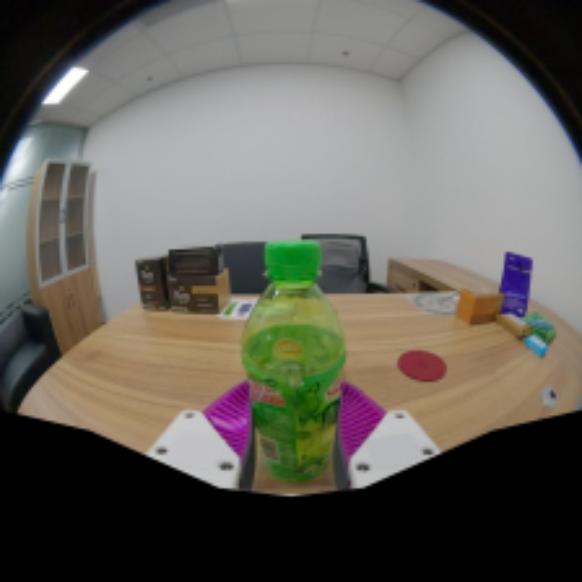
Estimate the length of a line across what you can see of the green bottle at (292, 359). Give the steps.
Physical size ≈ 4.7 cm
Endpoints: (242, 359), (344, 359)
Size in the image = 344 − 242 = 102 px
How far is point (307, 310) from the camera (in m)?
0.099
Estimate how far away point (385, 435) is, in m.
0.074
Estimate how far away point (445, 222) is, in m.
1.296
